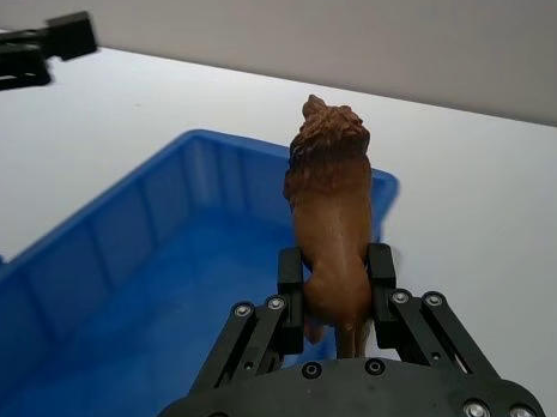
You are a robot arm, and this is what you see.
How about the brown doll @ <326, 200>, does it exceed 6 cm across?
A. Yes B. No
B
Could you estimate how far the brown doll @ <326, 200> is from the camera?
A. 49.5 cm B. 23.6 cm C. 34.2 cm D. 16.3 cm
D
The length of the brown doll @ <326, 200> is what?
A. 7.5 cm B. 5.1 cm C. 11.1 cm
A
